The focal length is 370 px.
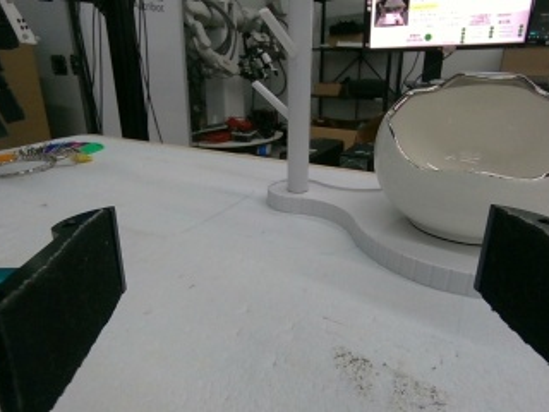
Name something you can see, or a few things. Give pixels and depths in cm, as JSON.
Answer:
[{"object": "white egg-shaped bowl", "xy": [488, 155], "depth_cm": 30.0}]

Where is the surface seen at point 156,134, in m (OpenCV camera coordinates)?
(-0.798, -0.483, 2.495)

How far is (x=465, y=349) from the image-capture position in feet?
0.604

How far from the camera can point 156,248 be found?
0.920 ft

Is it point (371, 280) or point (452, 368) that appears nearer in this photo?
point (452, 368)

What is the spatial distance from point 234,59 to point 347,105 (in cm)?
102.4

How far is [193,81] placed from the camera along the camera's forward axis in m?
2.914

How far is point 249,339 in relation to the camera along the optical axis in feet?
0.625

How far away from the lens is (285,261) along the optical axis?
0.857 ft

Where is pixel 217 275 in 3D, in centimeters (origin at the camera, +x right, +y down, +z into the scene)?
(-3.8, 4.6, 24.5)

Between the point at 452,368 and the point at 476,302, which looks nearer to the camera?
the point at 452,368

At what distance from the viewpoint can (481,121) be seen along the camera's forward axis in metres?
0.297

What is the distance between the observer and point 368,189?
1.194 ft

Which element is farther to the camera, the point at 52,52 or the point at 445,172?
the point at 52,52

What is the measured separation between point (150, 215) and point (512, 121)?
1.002ft

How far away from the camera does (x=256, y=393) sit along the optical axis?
0.522 feet

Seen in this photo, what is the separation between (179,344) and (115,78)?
55.44 inches

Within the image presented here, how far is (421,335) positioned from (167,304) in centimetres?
14.0
